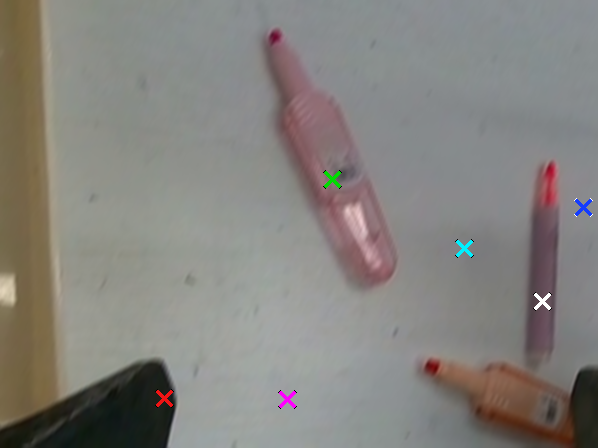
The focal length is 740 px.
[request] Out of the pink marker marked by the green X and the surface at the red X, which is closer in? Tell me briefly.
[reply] Should be the surface at the red X.
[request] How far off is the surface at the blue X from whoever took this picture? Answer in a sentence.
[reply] I'd say 39.1 centimetres.
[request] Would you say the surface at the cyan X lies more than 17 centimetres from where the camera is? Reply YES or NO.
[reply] YES
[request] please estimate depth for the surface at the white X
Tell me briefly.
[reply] Roughly 35.8 centimetres from the viewpoint.
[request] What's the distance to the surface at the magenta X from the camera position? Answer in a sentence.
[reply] That's 30.3 centimetres.
